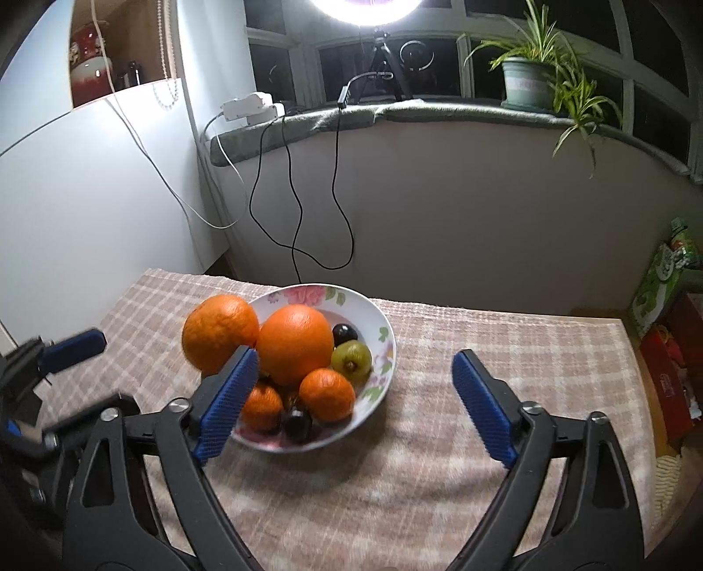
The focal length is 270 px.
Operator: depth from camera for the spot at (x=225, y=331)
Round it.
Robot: About 7 inches from the camera.
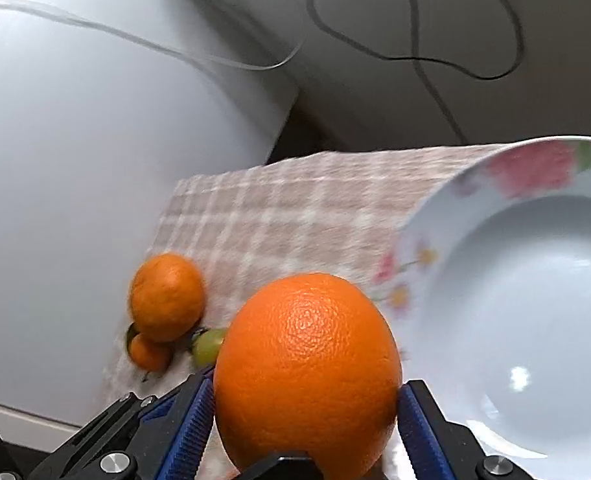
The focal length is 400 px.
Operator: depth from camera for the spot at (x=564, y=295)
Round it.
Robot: About 6 inches from the camera.
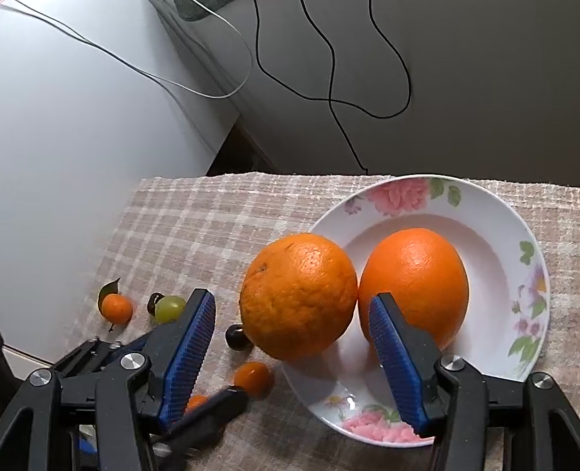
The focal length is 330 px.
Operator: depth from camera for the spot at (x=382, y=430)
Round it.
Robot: About 6 inches from the camera.
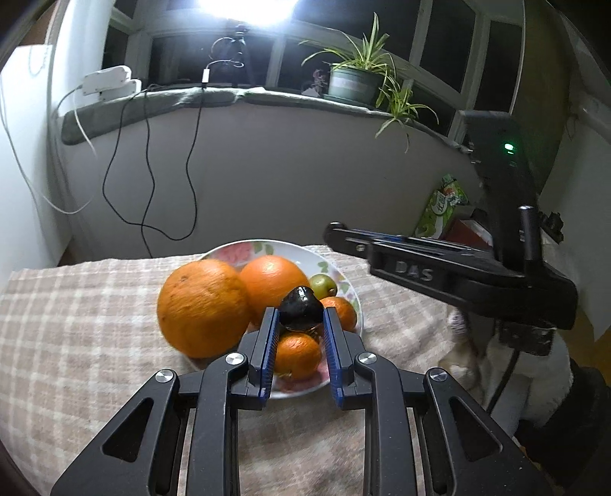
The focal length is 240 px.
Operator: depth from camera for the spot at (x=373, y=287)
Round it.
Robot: About 12 inches from the camera.
